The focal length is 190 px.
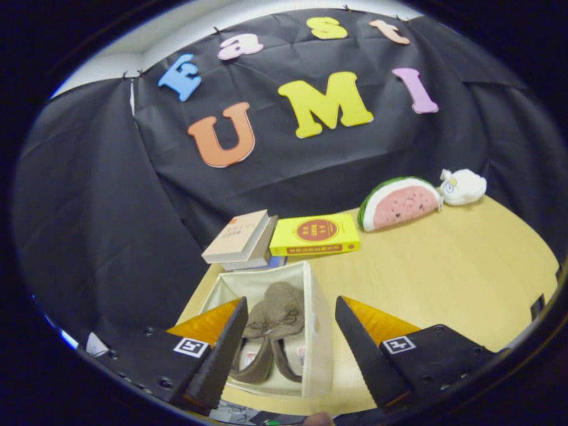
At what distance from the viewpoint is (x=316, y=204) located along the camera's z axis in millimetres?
894

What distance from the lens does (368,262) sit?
1.511ft

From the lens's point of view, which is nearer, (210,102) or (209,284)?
(209,284)

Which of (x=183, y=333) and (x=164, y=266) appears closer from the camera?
(x=183, y=333)

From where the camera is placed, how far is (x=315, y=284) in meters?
0.299

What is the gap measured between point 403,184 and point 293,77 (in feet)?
2.282

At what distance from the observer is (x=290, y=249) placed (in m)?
0.545

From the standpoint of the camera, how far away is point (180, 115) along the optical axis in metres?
0.770

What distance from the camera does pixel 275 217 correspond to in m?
0.751

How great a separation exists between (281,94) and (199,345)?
91.9 cm

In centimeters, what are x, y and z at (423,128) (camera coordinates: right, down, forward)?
(66.2, -47.5, 63.8)

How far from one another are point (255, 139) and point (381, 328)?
34.44 inches

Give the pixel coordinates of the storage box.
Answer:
(319, 331)

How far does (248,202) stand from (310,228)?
17.28 inches

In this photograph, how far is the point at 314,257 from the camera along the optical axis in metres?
0.569

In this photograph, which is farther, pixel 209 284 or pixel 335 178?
pixel 335 178

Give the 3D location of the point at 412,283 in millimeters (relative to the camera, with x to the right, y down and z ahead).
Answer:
(290, 185, 331)

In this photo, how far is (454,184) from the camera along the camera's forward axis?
47.5cm
